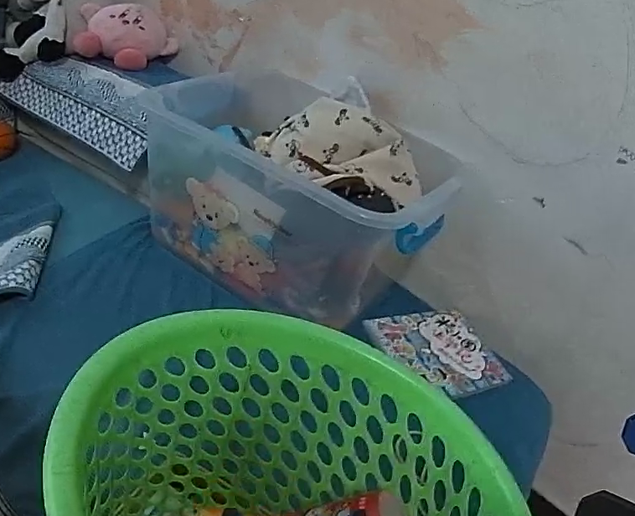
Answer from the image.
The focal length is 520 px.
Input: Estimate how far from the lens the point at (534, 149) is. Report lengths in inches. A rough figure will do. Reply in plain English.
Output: Roughly 29 in.
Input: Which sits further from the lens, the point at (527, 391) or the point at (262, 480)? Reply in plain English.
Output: Probably the point at (527, 391).
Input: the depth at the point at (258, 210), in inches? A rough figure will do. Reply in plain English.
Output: That's 27 in.
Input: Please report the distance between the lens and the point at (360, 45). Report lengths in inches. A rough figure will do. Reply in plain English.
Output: 32 in, roughly.
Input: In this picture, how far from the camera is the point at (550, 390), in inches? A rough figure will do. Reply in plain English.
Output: 33 in from the camera.
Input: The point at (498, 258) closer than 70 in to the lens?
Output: yes
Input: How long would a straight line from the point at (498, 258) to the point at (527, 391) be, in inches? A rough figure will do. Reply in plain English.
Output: That's roughly 9 in.
